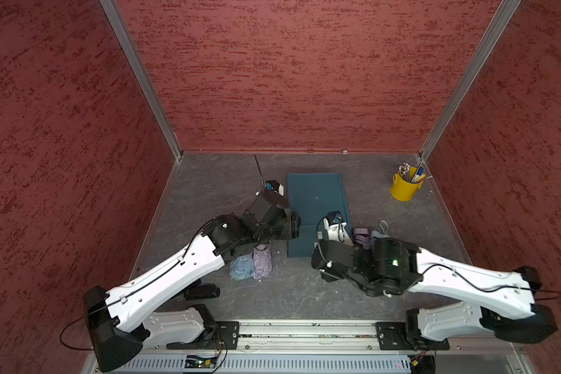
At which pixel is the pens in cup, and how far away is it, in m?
(413, 174), 1.028 m
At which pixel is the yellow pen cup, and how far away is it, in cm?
(402, 190), 103.2 cm
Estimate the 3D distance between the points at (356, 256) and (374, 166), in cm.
79.8
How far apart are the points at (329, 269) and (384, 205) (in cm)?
67.8
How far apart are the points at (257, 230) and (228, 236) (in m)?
0.06
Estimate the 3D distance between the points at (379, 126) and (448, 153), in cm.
31.1
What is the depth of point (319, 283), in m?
0.85
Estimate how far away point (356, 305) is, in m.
0.82
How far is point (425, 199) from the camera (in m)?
1.07
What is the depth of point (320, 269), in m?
0.47
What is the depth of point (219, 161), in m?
1.21
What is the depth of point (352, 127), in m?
1.16
